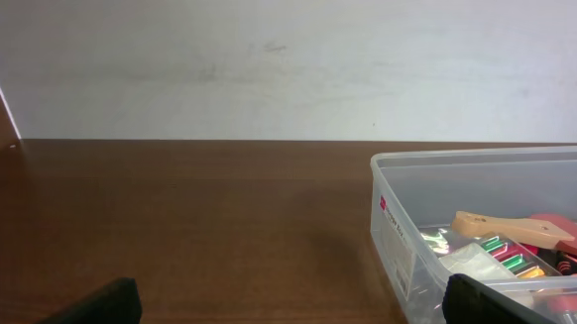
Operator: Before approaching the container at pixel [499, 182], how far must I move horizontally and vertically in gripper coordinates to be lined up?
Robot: Right: 24.0 cm, then down: 9.6 cm.
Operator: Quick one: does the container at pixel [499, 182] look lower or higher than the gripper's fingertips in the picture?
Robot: Higher.
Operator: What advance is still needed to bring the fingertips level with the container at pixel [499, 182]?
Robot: About 26.4 cm.
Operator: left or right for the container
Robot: Right.
